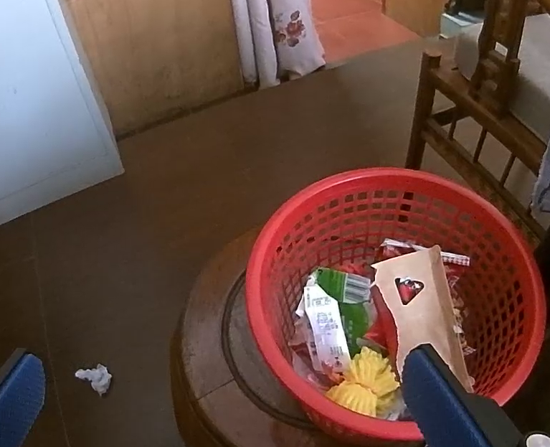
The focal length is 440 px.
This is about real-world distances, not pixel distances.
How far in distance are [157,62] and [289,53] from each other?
0.490 meters

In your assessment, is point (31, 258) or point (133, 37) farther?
point (133, 37)

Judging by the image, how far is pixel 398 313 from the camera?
0.977 ft

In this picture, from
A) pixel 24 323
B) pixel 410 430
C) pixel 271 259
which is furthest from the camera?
pixel 24 323

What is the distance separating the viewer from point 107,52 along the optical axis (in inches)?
51.28

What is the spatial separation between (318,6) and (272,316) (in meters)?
2.391

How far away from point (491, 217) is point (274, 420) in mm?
267

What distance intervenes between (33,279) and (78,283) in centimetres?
13.7

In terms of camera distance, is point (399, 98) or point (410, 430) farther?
point (399, 98)

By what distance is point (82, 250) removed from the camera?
1032 mm

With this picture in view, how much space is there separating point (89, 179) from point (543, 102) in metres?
1.111

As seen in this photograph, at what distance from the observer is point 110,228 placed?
107.6 centimetres

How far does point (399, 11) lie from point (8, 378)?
2.498 m

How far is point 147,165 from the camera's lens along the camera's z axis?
1.228m

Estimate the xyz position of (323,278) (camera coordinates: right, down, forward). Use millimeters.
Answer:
(38, 42, 341)

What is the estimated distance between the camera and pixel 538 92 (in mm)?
545

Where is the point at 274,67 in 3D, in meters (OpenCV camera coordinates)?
(0.006, -0.582, 1.580)

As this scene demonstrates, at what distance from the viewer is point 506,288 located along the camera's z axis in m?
0.297

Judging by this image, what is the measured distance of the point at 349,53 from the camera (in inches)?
74.94

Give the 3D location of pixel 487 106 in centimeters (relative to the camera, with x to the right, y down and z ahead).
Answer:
(34.2, -18.3, 62.8)

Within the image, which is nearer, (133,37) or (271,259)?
(271,259)

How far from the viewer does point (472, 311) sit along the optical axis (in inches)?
13.32

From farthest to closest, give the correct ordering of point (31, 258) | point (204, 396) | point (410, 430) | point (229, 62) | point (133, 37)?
point (229, 62) > point (133, 37) > point (31, 258) > point (204, 396) > point (410, 430)
